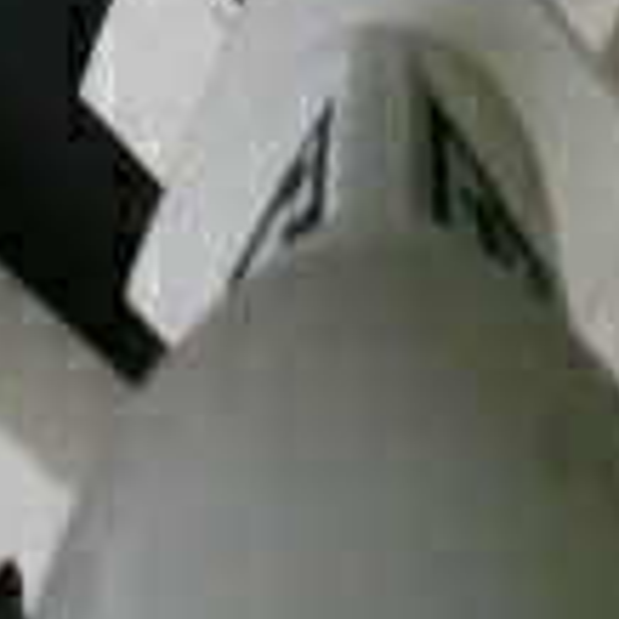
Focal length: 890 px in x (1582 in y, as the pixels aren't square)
Which is nearer to us in this shot, point (457, 48) or point (93, 428)? Answer in a sentence. Answer: Measured from the camera, the closer of point (457, 48) and point (93, 428) is point (457, 48).
At what distance from the camera does point (229, 212) appear? Measure in metres. No need to be exact. Answer in a sentence. Answer: In this image, the depth of point (229, 212) is roughly 0.13 meters.
Of point (599, 218) and point (53, 496), which lies nearer to the camera? Answer in a sentence. Answer: Out of point (599, 218) and point (53, 496), closest to the camera is point (599, 218).
Now find how far point (229, 212) is from point (93, 428). Measure in metres. No need to be exact. Answer in a sentence. Answer: As the crow flies, point (93, 428) to point (229, 212) is 0.07 meters.
